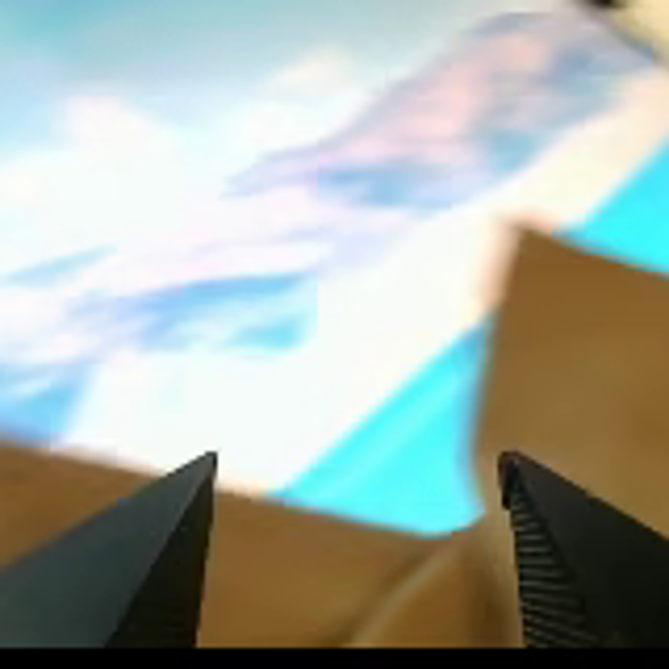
the spot at x=257, y=252 depth value: 44.1 cm
camera proximity the spot at x=257, y=10 vs the spot at x=173, y=282: the spot at x=173, y=282
the spot at x=378, y=491 distance from lens: 38.4 cm
farther object (the spot at x=311, y=114 | the spot at x=365, y=474): the spot at x=311, y=114
